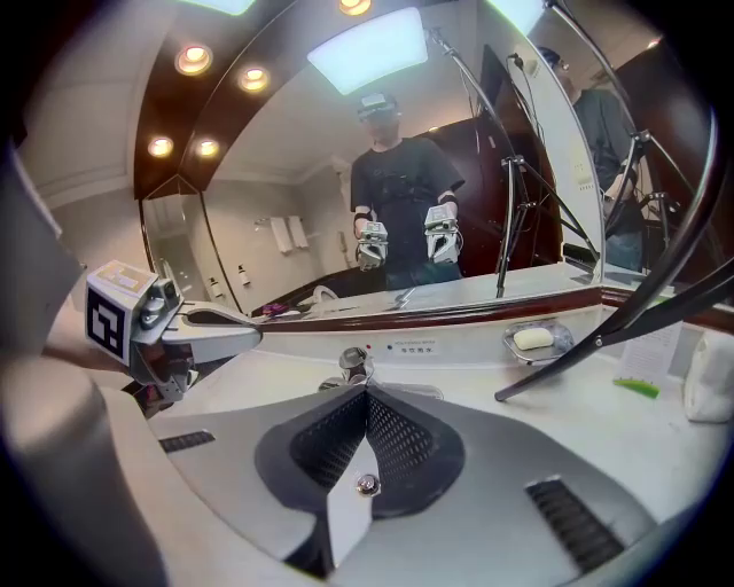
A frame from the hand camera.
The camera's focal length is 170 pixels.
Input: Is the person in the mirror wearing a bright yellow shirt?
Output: No, the person is wearing a dark T-shirt.
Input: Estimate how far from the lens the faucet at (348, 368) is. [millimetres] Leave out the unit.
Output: 270
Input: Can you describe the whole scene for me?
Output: This is a wide, fisheye view of a bathroom counter with a large mirror behind it and a gray gripper in the foreground. The mirror shows a person in a dark T-shirt wearing a headset and holding a device in each hand. Round warm lights and a bright white panel light the room from above.
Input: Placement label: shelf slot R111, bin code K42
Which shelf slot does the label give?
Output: The label gives shelf slot R111.
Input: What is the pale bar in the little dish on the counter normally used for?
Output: It looks like a bar of soap, which is normally used for washing hands.
